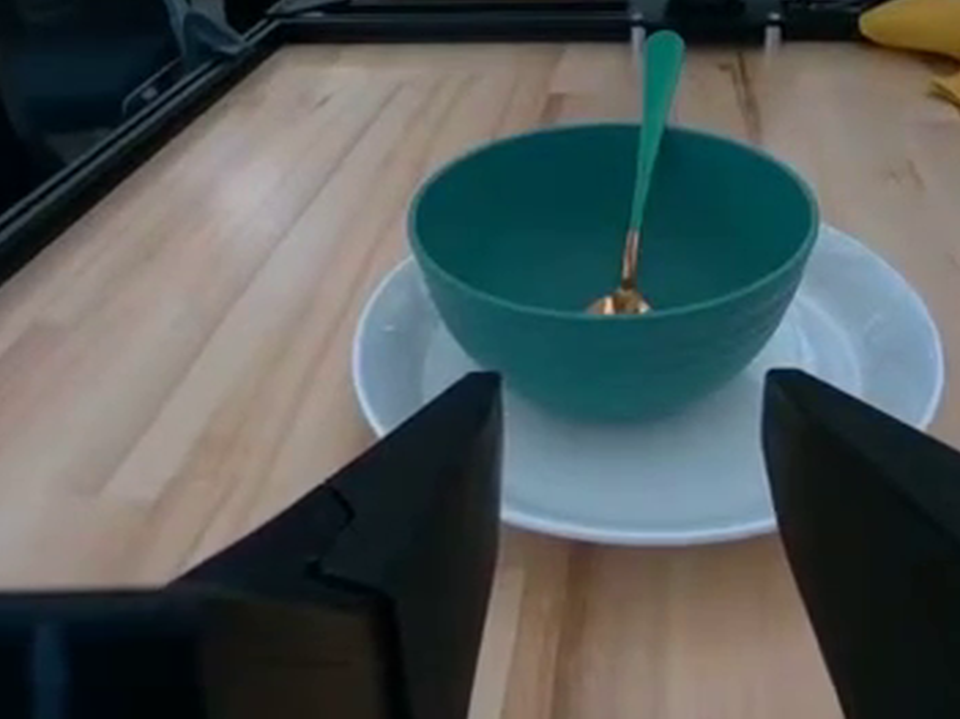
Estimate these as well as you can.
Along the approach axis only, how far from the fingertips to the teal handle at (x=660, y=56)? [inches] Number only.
11.5
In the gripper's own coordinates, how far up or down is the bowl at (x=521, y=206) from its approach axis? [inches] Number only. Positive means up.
-1.9
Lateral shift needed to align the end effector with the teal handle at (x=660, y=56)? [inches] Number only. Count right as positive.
1.2
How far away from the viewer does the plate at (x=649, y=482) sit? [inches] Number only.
12.1
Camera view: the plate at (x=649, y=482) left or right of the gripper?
right
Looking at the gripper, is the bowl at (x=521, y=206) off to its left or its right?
left
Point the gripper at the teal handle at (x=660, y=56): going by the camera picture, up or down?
up
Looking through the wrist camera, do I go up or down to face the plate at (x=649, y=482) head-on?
down
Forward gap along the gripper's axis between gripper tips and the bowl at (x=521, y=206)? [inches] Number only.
10.6
